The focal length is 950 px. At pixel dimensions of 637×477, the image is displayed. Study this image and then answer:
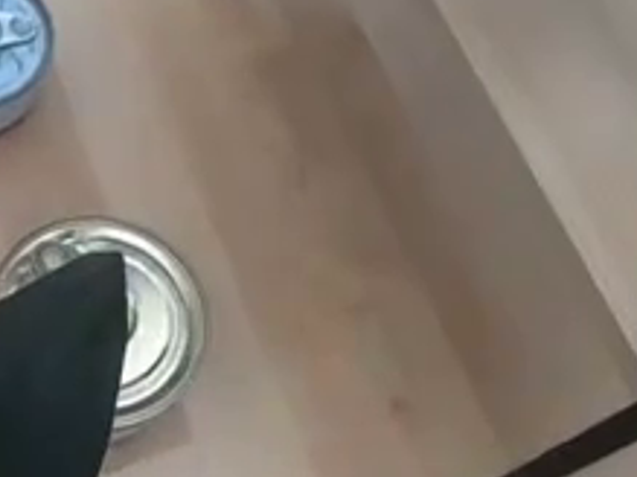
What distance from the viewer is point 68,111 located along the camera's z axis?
448 mm

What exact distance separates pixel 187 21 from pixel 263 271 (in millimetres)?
150

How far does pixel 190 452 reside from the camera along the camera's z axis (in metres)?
0.399

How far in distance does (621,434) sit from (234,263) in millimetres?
193

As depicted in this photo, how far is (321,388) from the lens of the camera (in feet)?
1.430

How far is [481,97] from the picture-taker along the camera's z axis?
0.355 m

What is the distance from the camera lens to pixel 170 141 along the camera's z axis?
464 millimetres

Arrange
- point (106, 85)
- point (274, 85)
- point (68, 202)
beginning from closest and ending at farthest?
point (68, 202), point (106, 85), point (274, 85)

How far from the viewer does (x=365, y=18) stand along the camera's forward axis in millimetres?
558

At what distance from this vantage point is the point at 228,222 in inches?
17.95

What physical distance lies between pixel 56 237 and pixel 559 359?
0.268 m

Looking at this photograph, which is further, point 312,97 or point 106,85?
point 312,97

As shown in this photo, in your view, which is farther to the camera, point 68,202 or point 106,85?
point 106,85

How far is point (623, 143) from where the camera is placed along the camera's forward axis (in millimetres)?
366

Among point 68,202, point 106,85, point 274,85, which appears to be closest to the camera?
point 68,202

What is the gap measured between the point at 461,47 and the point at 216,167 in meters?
0.156

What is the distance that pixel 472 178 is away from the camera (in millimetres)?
533

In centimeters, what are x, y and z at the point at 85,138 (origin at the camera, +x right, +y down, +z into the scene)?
(-11.1, -4.8, 44.5)

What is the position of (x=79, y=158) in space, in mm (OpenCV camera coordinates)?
(-112, -38, 439)

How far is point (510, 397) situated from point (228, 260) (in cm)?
15.5

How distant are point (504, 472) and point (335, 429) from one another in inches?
3.41

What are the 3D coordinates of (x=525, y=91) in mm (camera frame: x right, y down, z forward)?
(80, -57, 360)

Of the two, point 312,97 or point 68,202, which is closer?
point 68,202
